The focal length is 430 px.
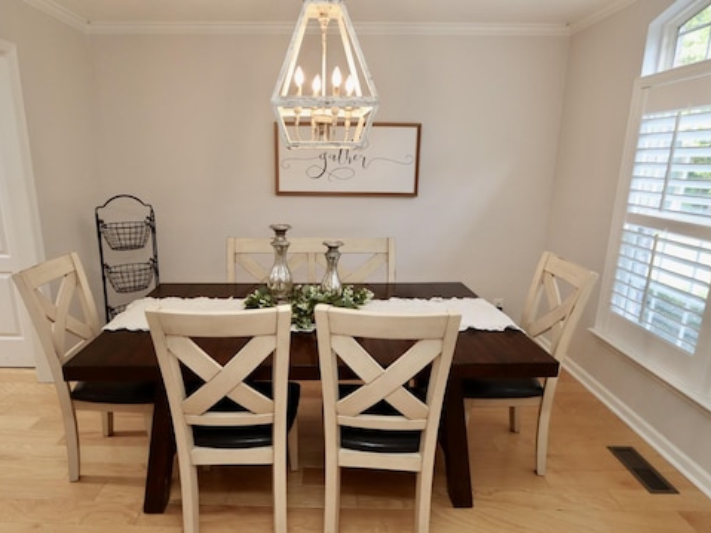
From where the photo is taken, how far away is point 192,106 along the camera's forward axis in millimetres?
3078

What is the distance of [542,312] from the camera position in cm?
347

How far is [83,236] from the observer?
9.74 ft

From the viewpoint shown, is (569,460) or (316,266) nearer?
(569,460)

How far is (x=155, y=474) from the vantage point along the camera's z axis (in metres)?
1.71

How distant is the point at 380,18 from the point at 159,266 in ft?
8.03

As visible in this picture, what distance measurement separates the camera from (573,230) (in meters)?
3.15

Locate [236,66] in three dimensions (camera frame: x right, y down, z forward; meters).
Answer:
(-0.86, -1.45, 3.03)

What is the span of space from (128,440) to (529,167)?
3248 millimetres

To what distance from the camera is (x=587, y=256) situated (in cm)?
299

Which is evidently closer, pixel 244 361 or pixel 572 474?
pixel 244 361

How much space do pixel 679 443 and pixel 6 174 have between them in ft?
12.8

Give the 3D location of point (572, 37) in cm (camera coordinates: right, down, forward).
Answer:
(150, -159, 314)

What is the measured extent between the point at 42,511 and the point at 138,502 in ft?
1.28

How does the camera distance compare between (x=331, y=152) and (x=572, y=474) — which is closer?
(x=572, y=474)

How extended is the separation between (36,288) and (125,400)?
0.60 metres

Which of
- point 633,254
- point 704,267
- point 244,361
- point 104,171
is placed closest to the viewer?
point 244,361

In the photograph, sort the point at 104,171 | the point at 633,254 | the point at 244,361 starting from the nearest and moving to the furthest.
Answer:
the point at 244,361
the point at 633,254
the point at 104,171

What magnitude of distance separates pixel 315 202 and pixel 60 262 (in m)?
1.83

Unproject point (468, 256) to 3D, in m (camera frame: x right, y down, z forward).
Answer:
(0.88, -0.08, 3.51)

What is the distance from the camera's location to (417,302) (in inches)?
88.7

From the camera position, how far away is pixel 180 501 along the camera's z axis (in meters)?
1.83

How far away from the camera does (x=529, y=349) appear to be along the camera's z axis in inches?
68.9
